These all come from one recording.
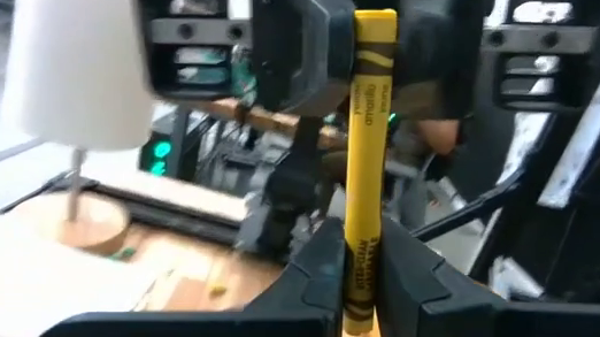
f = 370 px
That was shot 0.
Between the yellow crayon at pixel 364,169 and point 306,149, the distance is 48.9 cm.
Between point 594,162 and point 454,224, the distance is 194.7 cm.
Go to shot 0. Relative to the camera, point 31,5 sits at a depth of 38.8 cm.
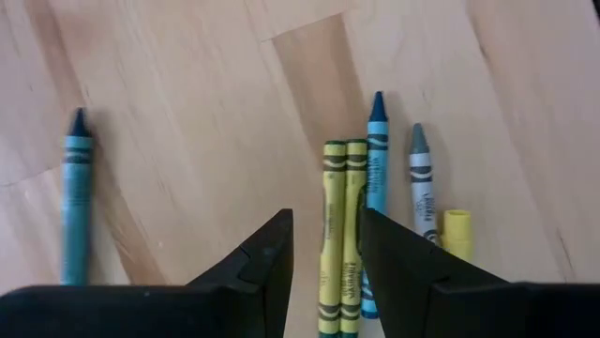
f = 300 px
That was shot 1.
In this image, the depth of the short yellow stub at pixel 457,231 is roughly 12.1 cm.
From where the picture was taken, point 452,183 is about 12.8 cm away.
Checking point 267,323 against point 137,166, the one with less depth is point 267,323.
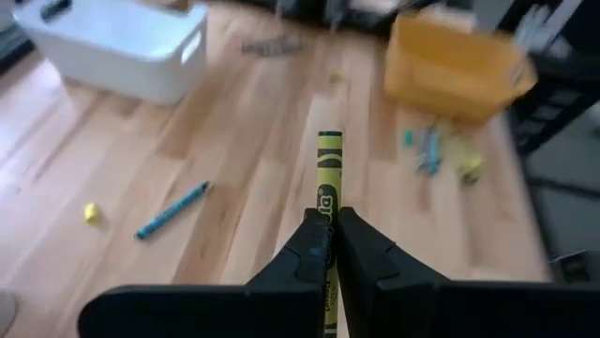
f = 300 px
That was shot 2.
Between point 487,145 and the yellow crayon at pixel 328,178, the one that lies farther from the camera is point 487,145.
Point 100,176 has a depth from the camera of 34.0 cm.
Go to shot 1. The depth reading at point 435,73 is 12.7 cm.
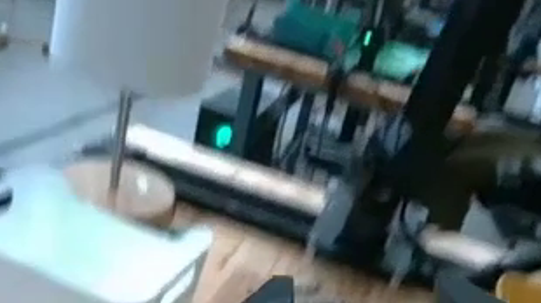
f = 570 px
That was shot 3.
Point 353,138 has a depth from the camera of 303.7 cm.
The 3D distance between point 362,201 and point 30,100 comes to 310.7 cm.
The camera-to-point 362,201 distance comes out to 66.1 cm.
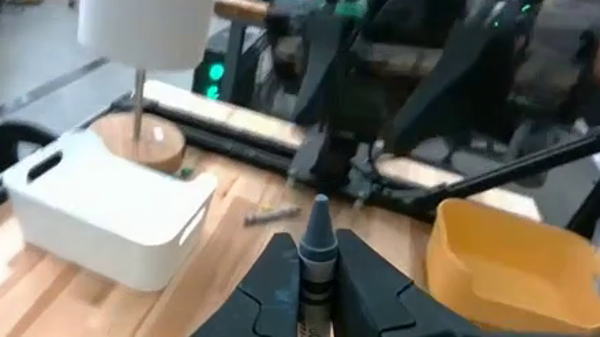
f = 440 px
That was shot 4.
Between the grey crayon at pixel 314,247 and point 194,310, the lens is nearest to the grey crayon at pixel 314,247.
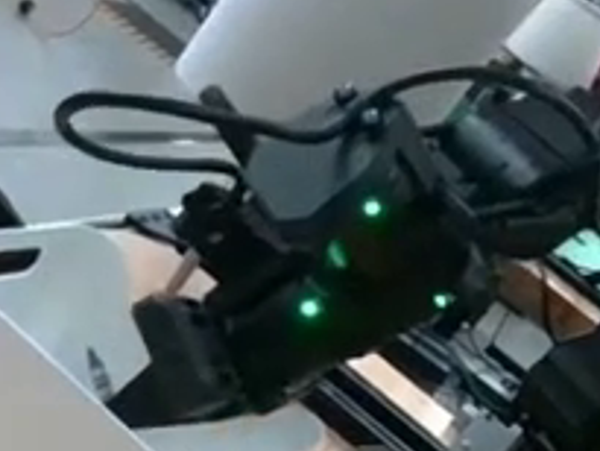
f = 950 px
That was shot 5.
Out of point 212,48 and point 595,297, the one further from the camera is point 595,297.
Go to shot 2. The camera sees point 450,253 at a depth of 34.8 cm.
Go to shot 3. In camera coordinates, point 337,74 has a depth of 170.8 cm.
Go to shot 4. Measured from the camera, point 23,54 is 286.2 cm away.
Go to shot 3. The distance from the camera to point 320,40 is 190.1 cm.
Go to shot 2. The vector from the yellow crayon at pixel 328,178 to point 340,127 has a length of 34.0 cm.
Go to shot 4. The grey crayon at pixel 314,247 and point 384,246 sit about 54.5 cm from each other.
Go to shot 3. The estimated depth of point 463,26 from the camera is 54.6 cm.
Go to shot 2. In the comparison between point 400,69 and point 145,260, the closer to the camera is point 145,260.
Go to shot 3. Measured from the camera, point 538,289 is 55.6 cm away.
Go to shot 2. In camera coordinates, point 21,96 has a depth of 38.7 cm.
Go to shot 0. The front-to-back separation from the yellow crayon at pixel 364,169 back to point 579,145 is 200.3 cm.
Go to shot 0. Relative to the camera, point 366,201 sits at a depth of 8.4 cm.
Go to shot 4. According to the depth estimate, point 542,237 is 59.9 cm from the camera.
